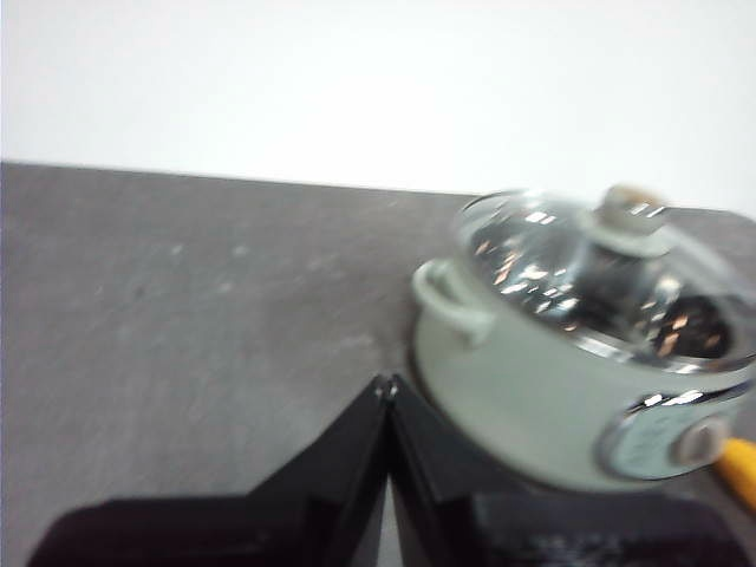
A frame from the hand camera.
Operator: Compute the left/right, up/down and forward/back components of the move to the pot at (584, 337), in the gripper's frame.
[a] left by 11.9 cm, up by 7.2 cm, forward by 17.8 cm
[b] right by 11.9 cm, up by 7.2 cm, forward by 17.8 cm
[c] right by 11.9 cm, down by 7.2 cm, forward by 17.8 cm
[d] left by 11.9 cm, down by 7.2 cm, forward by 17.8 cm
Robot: [c]
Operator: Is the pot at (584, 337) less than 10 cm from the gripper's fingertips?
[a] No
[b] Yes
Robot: [a]
